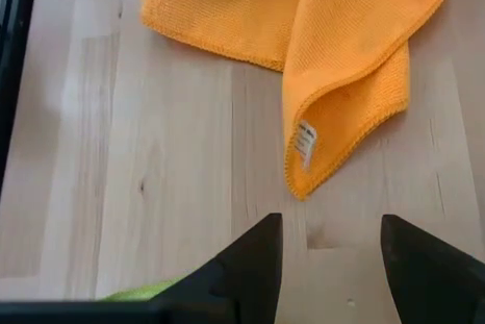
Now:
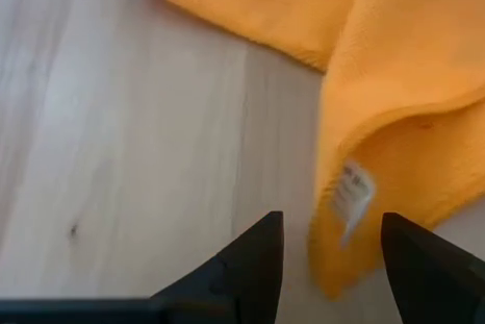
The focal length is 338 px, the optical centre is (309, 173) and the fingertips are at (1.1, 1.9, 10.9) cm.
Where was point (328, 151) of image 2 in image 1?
[289, 118]
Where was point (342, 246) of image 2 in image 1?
[304, 170]
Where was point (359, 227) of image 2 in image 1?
[312, 157]
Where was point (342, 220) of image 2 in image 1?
[303, 155]
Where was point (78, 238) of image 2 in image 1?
[145, 193]
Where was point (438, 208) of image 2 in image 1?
[352, 141]
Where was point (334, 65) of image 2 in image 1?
[288, 64]
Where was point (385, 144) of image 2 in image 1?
[321, 108]
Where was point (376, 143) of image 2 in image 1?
[316, 108]
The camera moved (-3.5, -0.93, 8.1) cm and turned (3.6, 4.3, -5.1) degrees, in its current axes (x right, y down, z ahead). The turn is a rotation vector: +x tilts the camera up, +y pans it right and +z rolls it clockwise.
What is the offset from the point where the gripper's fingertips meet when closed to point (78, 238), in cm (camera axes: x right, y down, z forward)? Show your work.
In image 1: (145, 193)
Lens distortion: small
Without the rotation = (145, 193) rotated by (-3.6, -4.3, 5.1) degrees = (109, 199)
Parallax in y = 199 − 238 = -39 px
Pixels from centre = 199 − 173 = 26 px
Depth = (focal length × move down − pixels from centre × move ahead) / parallax = (338 × (-0.93) − 26 × 8.1) / (-39) = (-314.34 − 210.6) / (-39) = -524.94 / (-39) = 13.5 cm
Right of the camera = (x − centre x) × depth / focal length = (78 − 309) × 13.5 / 338 = -9.2 cm
Down from the camera = (y − centre y) × depth / focal length = (238 − 173) × 13.5 / 338 = 2.6 cm
Offset = (right, down, depth) − fingertips = (-9.2, 2.6, 13.5) − (1.1, 1.9, 10.9) = (-10.3, 0.7, 2.6) cm
Between the fingers? no
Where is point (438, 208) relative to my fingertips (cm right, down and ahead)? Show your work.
In image 1: (352, 141)
Lens distortion: small
Without the rotation = (352, 141) rotated by (-3.6, -4.3, 5.1) degrees = (328, 165)
Parallax in x = 328 − 438 = -110 px
Pixels from centre = 328 − 309 = 19 px
Depth = (focal length × move right − pixels from centre × move ahead) / parallax = (338 × (-3.5) − 19 × 8.1) / (-110) = (-1183 − 153.9) / (-110) = -1336.9 / (-110) = 12.2 cm
Right of the camera = (x − centre x) × depth / focal length = (438 − 309) × 12.2 / 338 = 4.7 cm
Down from the camera = (y − centre y) × depth / focal length = (208 − 173) × 12.2 / 338 = 1.3 cm
Offset = (right, down, depth) − fingertips = (4.7, 1.3, 12.2) − (1.1, 1.9, 10.9) = (3.6, -0.6, 1.3) cm
Between the fingers? maybe
